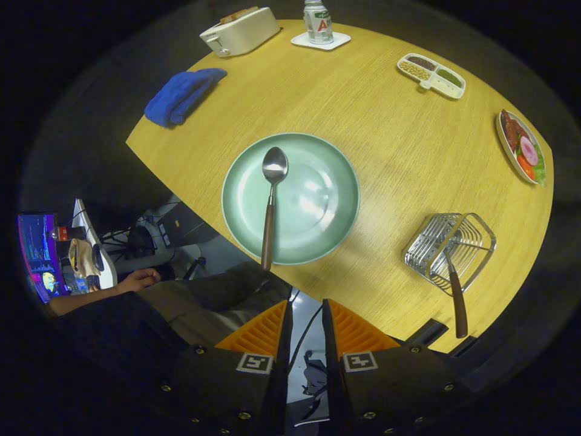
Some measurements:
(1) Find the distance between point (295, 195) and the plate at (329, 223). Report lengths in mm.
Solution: ~70 mm
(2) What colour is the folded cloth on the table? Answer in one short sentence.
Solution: The cloth is blue.
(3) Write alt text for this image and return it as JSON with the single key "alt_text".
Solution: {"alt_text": "Fisheye view of a wooden table with a pale green plate, a wire rack, a cloth, a can and dishes of food, with a gripper in the foreground."}
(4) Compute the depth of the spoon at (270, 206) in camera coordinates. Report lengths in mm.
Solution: ~285 mm
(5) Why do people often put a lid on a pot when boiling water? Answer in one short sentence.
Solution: A lid traps heat, so the water boils faster.
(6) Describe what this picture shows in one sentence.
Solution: A wide-angle view from above a gripper shows a light wooden table set with a plate, a spoon, a wire utensil holder and several other items, with part of a seated person visible at the left.
